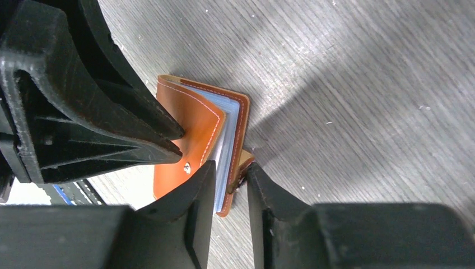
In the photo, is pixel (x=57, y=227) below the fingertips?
yes
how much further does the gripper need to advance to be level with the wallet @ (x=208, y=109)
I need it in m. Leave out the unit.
0.027
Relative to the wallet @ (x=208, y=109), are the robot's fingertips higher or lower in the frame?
lower
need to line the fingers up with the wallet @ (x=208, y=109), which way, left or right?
left
